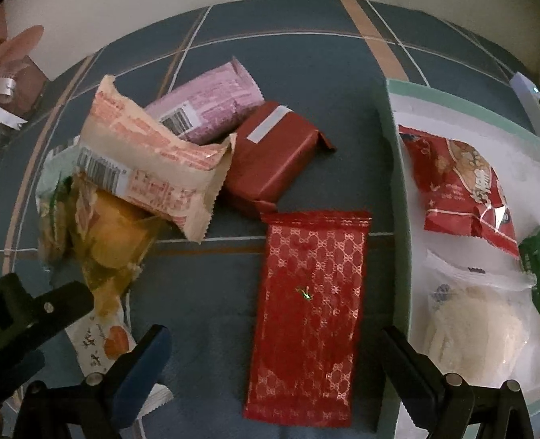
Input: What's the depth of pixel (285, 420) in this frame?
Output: about 9.8 cm
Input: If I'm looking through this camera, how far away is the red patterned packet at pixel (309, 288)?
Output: about 12.1 cm
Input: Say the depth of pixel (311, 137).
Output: about 13.1 cm
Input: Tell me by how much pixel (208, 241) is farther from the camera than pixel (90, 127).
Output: about 4.6 cm
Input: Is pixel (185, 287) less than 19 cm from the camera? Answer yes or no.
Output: yes
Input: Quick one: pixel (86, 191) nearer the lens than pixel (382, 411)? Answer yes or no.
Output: no
